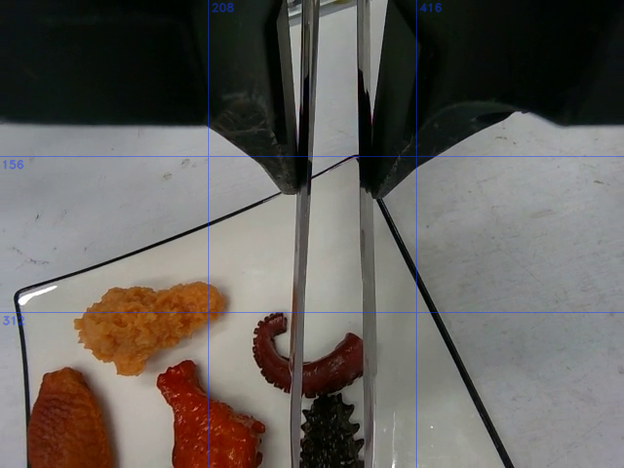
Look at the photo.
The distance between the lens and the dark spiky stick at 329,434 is 16.9 cm.
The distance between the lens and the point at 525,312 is 19.2 cm.
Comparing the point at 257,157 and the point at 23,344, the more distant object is the point at 23,344.
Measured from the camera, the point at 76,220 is 26.6 cm away.
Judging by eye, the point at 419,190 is 22.9 cm from the camera.
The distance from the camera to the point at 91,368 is 20.7 cm.
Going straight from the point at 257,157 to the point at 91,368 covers 17.8 cm.
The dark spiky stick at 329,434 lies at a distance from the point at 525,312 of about 11.3 cm.
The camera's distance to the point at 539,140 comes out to 22.8 cm.
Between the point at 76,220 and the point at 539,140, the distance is 30.9 cm.
